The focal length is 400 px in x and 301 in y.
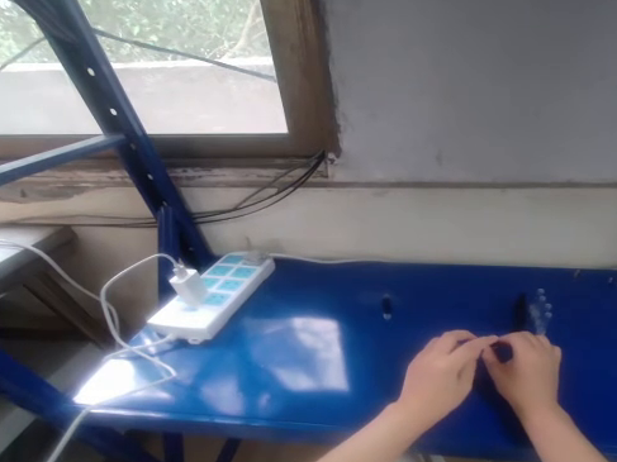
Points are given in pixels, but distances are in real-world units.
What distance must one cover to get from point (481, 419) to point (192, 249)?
619mm

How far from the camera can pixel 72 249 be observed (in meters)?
0.90

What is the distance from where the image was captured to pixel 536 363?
1.160 ft

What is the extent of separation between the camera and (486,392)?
1.223 ft

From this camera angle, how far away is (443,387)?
13.72 inches

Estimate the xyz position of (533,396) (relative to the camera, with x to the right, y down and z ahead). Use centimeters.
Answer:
(22.2, 21.6, 33.5)

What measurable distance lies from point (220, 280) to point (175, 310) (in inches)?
3.73

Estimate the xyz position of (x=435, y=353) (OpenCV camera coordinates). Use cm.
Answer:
(13.1, 16.7, 37.8)

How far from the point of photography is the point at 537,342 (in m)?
0.38

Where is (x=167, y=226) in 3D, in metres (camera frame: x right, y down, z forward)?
(-0.232, -0.004, 0.738)

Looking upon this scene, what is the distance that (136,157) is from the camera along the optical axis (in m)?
0.69

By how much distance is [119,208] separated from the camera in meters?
0.81

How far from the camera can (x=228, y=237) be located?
0.78m

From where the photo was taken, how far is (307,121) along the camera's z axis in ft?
2.04
